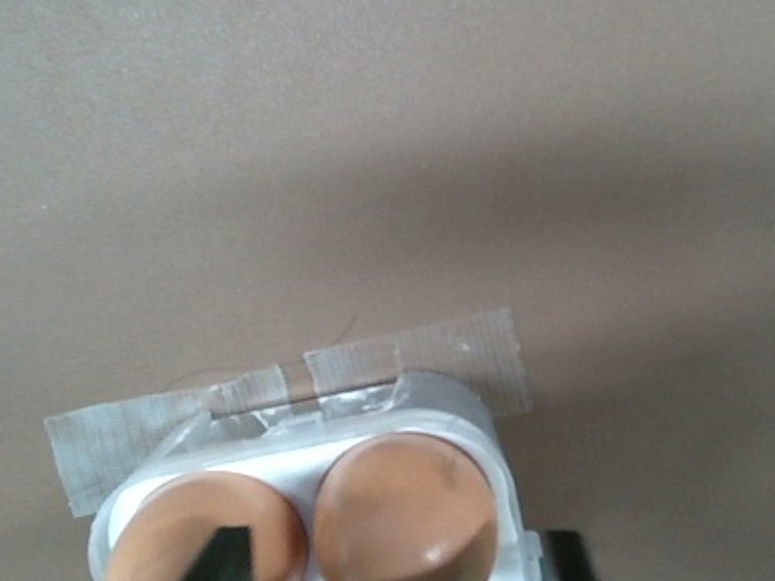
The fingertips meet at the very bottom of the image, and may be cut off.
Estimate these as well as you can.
The orange-brown egg at column 161, row 541 is on the left or the right of the end effector?
(a) left
(b) right
a

